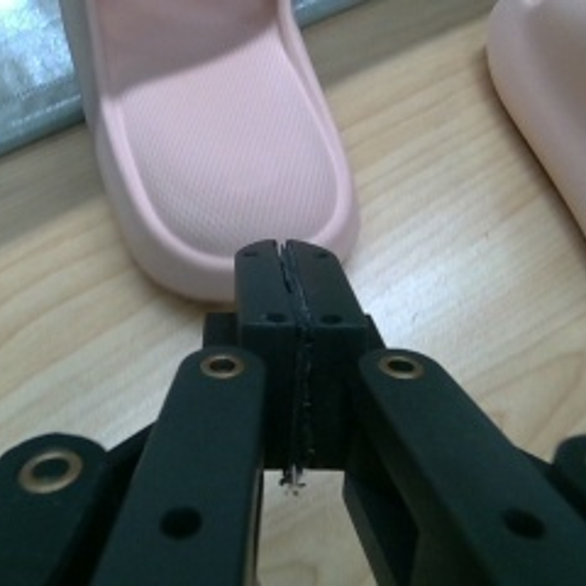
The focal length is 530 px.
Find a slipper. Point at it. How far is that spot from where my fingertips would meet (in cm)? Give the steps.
Where the fingertips would meet: at (270, 270), depth ≈ 10.8 cm
Slipper: at (218, 150), depth ≈ 18.2 cm
Forward = object depth - fingertip depth = 18.2 - 10.8 = 7.4 cm
Right of the fingertips ≈ -1.4 cm
Down from the fingertips ≈ -4.4 cm
Total distance = √(forward² + right² + down²) = √(7.4² + (-1.4)² + (-4.4)²) = 8.7 cm
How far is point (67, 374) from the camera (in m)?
0.17
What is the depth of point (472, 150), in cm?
23.0
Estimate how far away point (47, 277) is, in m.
0.19
